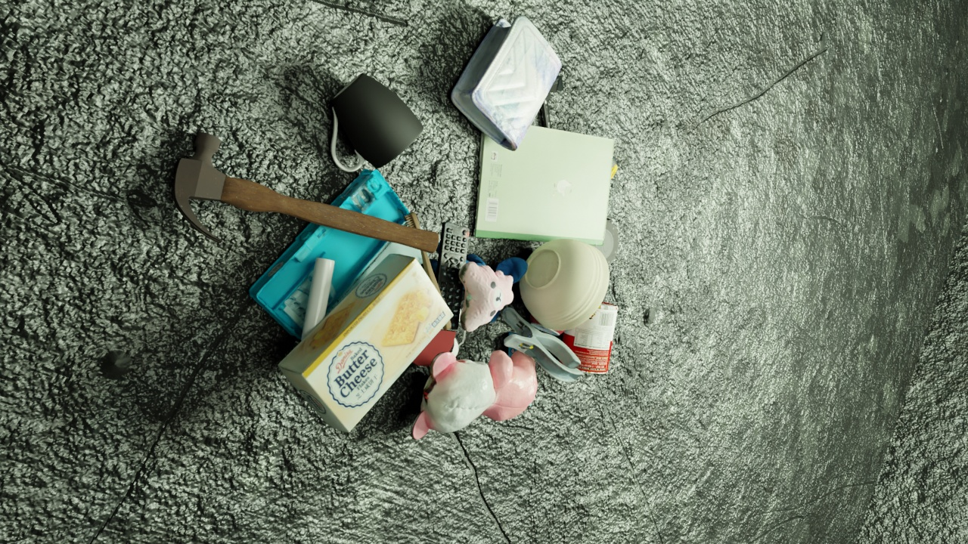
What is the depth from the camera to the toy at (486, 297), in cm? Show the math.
Edge pixels: (470, 262), (470, 332)
Physical size parallel to the image plane: about 10.0 cm
Size in the image = 332 - 262 = 70 px
Focal length: about 690 px
Distance from the camera = focal length * physical size / size in the image = 690 * 10.0 / 70 = 98.6 cm
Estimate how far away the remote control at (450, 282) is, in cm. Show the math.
Edge pixels: (458, 225), (450, 328)
Physical size parallel to the image plane: about 14.6 cm
Size in the image = sqrt((458 - 450)^2 + (328 - 225)^2) = 103 px
Distance from the camera = focal length * physical size / size in the image = 690 * 14.6 / 103 = 97.8 cm
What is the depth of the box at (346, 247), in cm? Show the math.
Edge pixels: (403, 202), (280, 326)
Physical size parallel to the image plane: about 22.9 cm
Size in the image = sqrt((403 - 280)^2 + (326 - 202)^2) = 175 px
Distance from the camera = focal length * physical size / size in the image = 690 * 22.9 / 175 = 90.3 cm
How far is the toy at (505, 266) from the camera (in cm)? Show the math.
Edge pixels: (432, 266), (527, 266)
Physical size parallel to the image plane: about 14.3 cm
Size in the image = 527 - 432 = 95 px
Distance from the camera = focal length * physical size / size in the image = 690 * 14.3 / 95 = 103.9 cm
